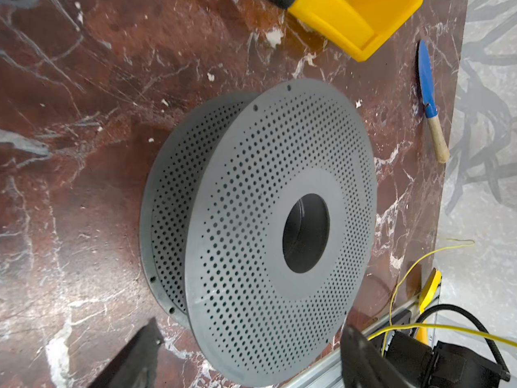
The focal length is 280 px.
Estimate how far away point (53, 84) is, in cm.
14.7
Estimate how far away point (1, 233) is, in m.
0.140
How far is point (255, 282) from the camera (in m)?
0.167
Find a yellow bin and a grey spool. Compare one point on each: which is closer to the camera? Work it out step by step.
Yellow bin: pixel (368, 5), depth ≈ 27.9 cm
Grey spool: pixel (281, 209), depth ≈ 17.6 cm
Depths: 17.6 < 27.9
Answer: grey spool
